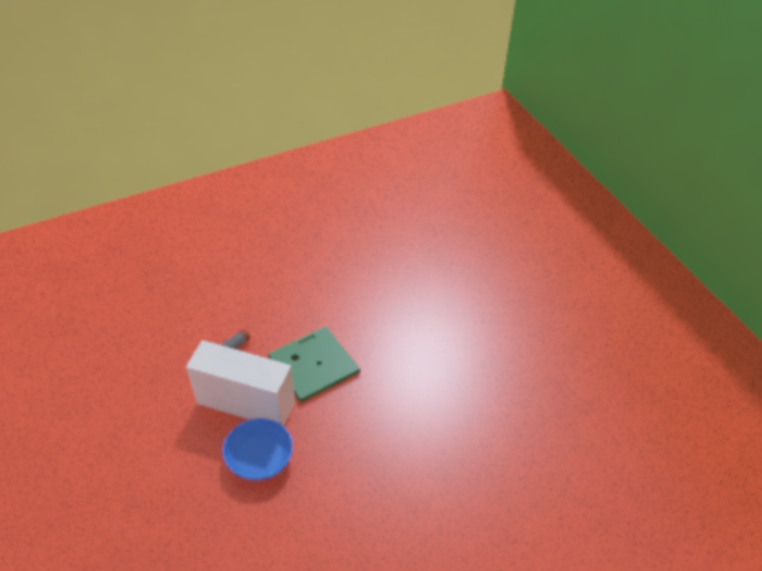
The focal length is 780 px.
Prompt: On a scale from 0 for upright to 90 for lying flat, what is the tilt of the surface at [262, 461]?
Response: roughly 90°

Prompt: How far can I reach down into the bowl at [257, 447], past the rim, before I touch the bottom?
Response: roughly 1.9 centimetres

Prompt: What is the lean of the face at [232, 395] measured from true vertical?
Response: roughly 0°

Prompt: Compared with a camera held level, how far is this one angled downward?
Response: roughly 47°

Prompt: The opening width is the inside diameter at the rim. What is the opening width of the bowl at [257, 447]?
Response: roughly 8.3 centimetres

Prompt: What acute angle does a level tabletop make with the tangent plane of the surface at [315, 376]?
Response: roughly 1°

